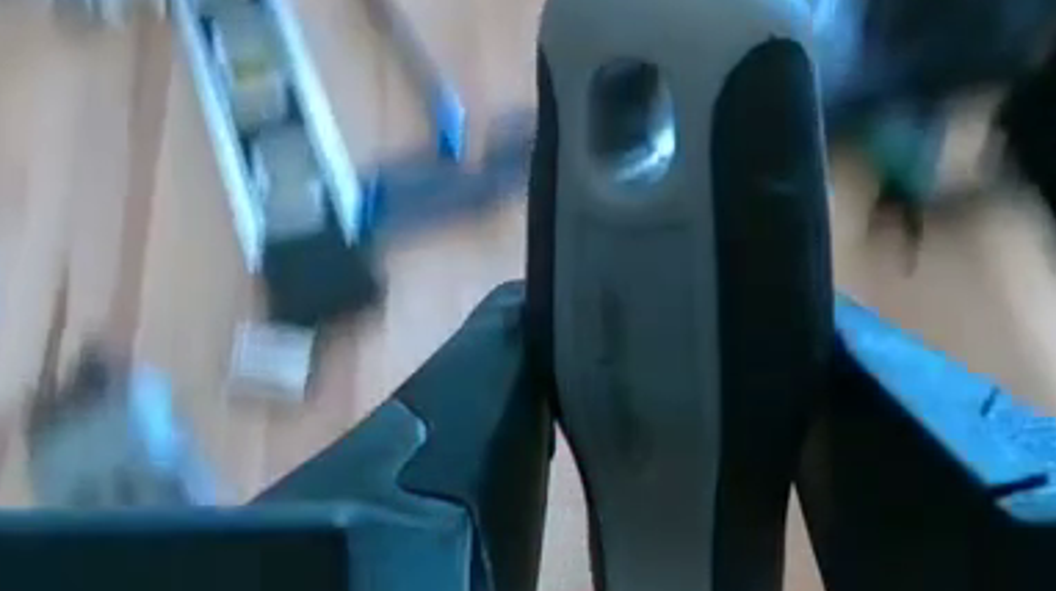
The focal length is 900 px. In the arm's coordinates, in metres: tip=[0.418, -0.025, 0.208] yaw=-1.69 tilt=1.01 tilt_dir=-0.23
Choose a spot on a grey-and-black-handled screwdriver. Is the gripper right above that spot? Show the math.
Grey-and-black-handled screwdriver: at (684, 139)
Spot straight below the gripper: (673, 318)
Error right in the image ≈ -0.009 m
Error up in the image ≈ -0.001 m
Image right, in the arm's axes = (cos(yaw), sin(yaw)) = (cos(-1.69), sin(-1.69)) = (-0.119, -0.993)
Image up, in the arm's axes = (-sin(yaw), cos(yaw)) = (0.993, -0.119)
Move = error right · image right + error up · image up = -0.009 · (-0.119, -0.993) + (-0.001) · (0.993, -0.119) = (0.000, 0.009) m
Target = tip + move = (0.418, -0.025) + (0.000, 0.009) = (0.418, -0.016) m
Distance to move = √(0.000² + 0.009²) = 0.009 m
Lined up (within 0.02 m)? 0.009 < 0.02, so yes
